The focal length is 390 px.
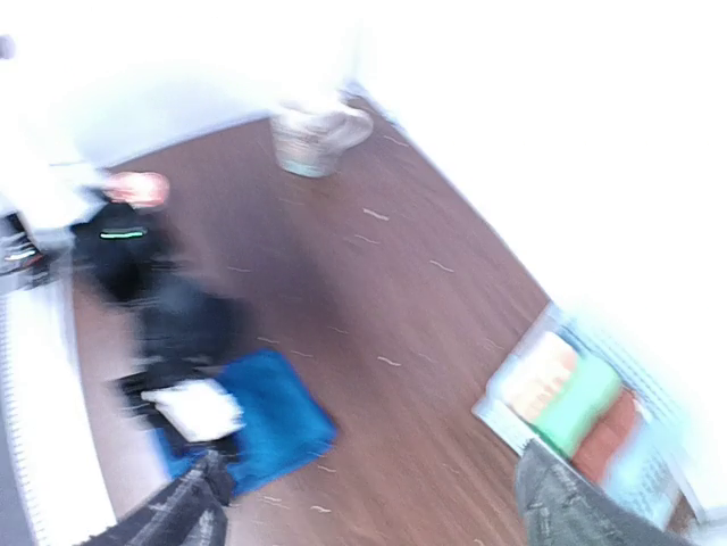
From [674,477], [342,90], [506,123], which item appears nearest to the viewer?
[674,477]

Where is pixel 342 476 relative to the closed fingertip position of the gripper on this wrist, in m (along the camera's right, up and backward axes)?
(-0.032, -0.182, -0.310)

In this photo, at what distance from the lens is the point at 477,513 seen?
38.8 cm

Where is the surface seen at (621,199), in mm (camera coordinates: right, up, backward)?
(341, 96, -437)

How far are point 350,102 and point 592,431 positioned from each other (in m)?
0.79

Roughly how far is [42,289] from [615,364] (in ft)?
2.92

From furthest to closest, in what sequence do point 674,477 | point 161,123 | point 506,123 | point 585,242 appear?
point 161,123, point 506,123, point 585,242, point 674,477

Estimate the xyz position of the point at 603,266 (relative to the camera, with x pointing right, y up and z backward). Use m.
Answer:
(0.347, 0.006, -0.498)

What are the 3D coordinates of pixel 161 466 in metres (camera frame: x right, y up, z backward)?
(-0.247, -0.233, -0.372)

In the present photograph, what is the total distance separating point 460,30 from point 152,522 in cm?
72.3

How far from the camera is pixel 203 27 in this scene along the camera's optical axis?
600 millimetres

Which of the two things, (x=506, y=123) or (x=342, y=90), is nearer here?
(x=506, y=123)

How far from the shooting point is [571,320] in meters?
0.50

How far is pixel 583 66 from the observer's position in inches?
16.20

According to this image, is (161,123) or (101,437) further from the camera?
(161,123)

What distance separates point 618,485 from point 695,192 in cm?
40.4

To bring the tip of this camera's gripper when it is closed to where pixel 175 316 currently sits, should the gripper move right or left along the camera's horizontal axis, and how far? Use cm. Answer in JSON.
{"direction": "left", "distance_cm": 14.0}

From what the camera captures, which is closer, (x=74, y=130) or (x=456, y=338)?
(x=456, y=338)

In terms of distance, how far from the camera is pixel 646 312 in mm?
448

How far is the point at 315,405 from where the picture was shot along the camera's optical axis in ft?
1.45

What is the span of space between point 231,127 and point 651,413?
92.3 cm

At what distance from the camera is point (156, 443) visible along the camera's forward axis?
38.5cm

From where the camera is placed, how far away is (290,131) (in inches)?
23.17

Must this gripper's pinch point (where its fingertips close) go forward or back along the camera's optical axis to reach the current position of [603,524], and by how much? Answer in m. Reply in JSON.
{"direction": "back", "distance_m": 0.040}

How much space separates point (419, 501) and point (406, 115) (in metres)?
0.73

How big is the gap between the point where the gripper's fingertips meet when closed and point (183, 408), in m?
0.29

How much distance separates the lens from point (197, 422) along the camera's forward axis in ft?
0.97
